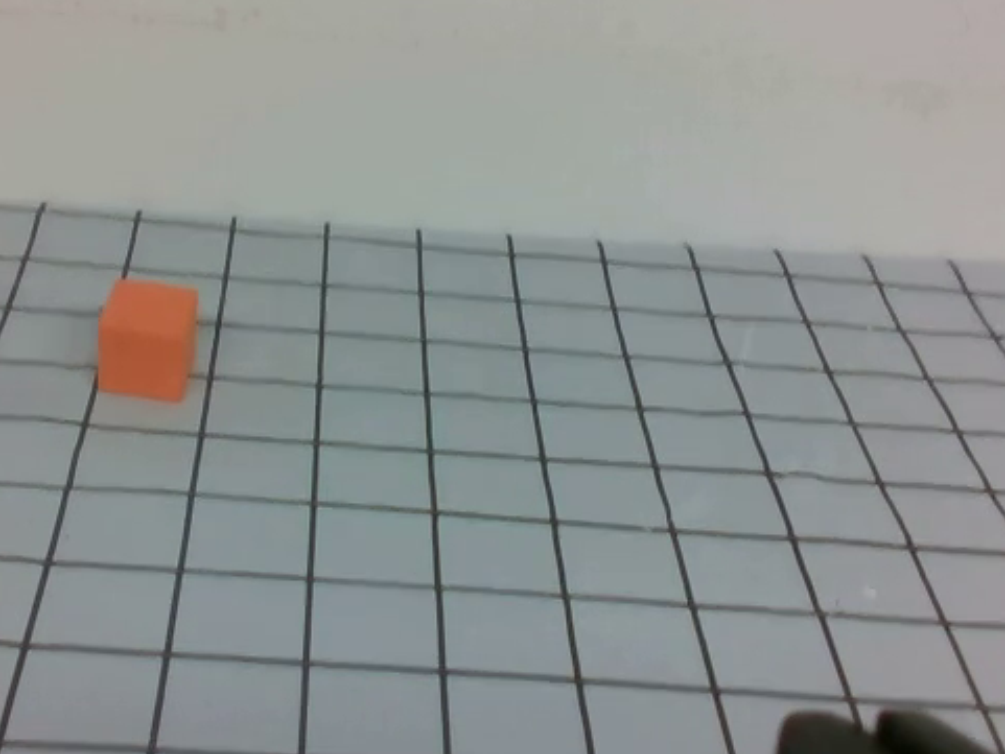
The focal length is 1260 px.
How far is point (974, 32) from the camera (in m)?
0.609
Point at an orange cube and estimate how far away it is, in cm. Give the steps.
Position in the image: (149, 318)
Edges: (138, 394), (154, 283)
Span in the image = sqrt((154 - 138)^2 + (394 - 283)^2) = 112 px
True span: about 4.8 cm
Depth = focal length * true span / span in the image = 1260 * 4.8 / 112 = 54.0 cm
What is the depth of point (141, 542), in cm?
47.4
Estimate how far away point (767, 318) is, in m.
0.630
